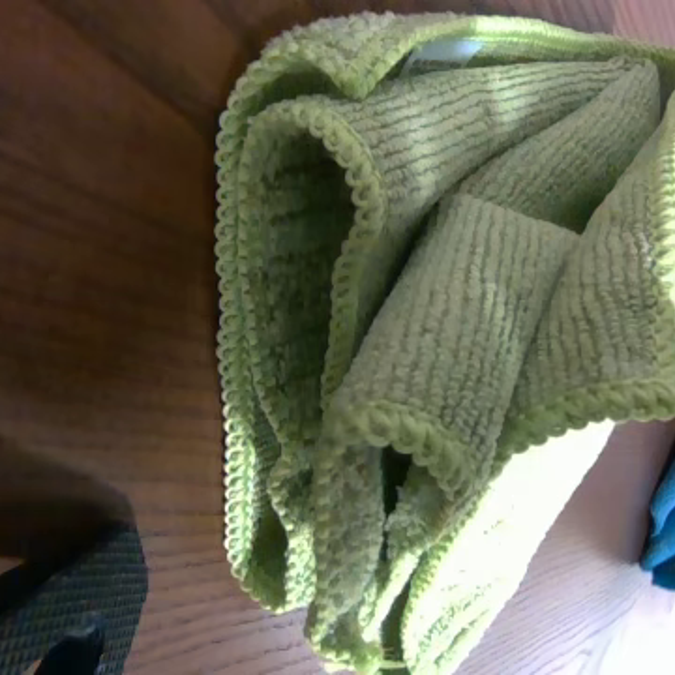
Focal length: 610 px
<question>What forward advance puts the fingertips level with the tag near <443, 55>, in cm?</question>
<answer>It's 4.6 cm.</answer>
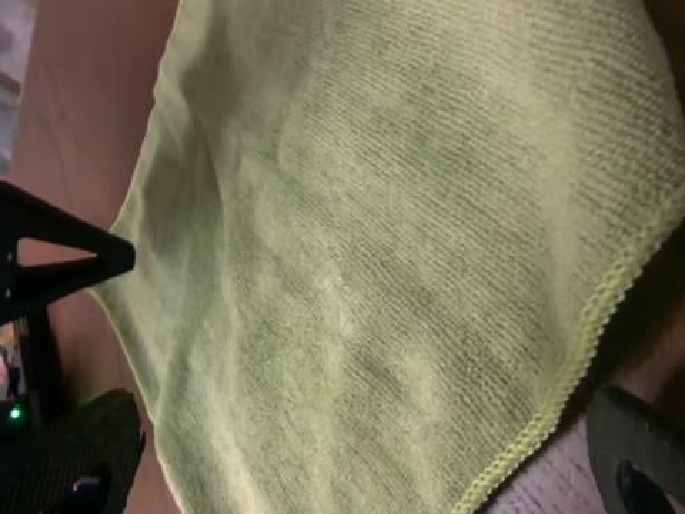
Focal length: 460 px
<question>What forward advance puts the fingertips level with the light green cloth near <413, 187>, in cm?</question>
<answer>It's 7.3 cm.</answer>
